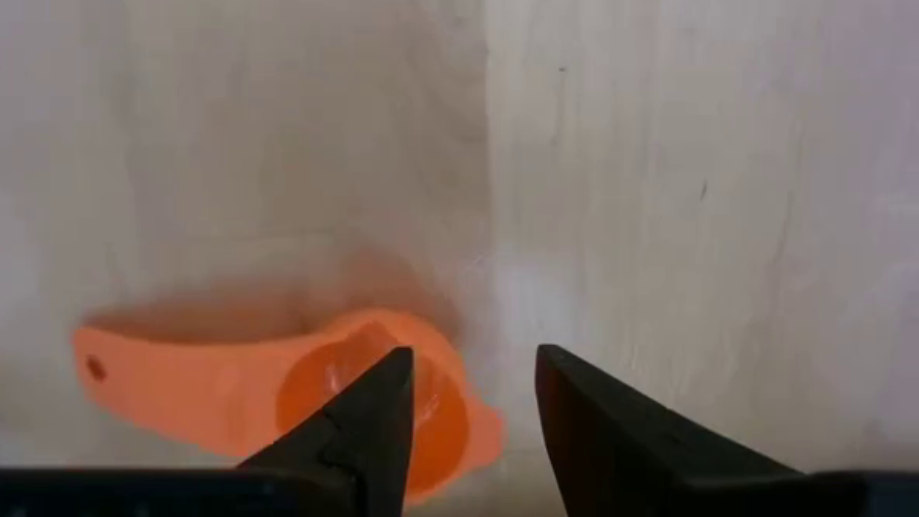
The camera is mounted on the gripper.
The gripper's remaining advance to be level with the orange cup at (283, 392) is 37 mm.
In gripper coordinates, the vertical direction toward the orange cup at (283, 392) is down.
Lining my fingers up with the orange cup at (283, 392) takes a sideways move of 54 mm left.
